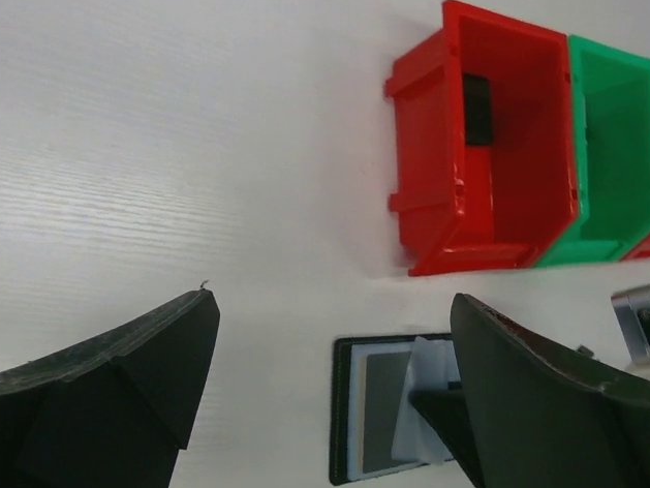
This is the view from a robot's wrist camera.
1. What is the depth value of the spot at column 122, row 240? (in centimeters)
27 cm
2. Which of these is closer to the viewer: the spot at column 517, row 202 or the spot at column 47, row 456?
the spot at column 47, row 456
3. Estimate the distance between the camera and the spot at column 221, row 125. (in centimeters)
30 cm
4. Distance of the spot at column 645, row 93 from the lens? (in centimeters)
38 cm
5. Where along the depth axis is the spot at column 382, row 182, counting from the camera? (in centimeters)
35 cm
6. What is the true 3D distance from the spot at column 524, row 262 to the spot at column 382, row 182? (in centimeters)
13 cm
